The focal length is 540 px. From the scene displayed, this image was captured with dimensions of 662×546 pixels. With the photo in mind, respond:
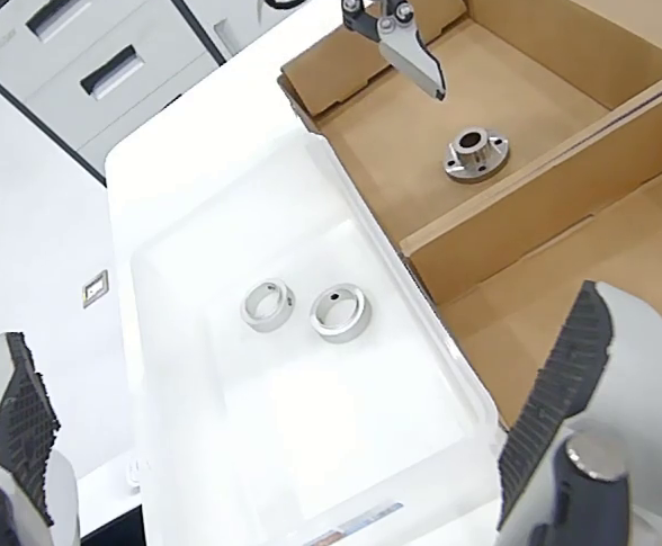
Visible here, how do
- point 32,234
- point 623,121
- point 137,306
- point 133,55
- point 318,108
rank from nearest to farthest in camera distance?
point 623,121 → point 137,306 → point 318,108 → point 133,55 → point 32,234

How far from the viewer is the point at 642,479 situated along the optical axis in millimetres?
76

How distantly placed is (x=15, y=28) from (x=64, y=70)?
0.102 metres

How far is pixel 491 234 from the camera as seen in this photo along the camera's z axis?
0.378 m

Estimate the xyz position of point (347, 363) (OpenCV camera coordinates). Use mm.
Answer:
(8, 70, 421)

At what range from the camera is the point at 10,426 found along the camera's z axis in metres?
0.093

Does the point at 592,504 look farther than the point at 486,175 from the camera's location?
No

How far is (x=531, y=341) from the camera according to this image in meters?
0.362

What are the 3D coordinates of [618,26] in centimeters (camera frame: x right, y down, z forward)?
(20.9, -18.2, 40.5)

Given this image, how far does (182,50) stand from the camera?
1.062 m

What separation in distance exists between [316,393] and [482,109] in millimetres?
302

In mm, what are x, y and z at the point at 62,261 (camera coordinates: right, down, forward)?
(-1098, -45, 2138)

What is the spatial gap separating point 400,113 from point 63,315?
1761mm

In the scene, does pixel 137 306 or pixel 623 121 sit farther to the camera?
pixel 137 306

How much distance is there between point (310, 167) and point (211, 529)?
11.83 inches

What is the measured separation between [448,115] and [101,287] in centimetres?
168.2

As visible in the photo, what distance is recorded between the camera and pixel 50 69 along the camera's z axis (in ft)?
3.294

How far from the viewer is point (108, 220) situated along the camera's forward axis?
7.076 ft

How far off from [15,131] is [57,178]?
1.028 meters

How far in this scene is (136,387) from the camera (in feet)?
1.222

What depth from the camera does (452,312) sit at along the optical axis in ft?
1.321

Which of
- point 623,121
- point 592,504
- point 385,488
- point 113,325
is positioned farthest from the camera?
point 113,325

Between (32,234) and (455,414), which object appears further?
(32,234)
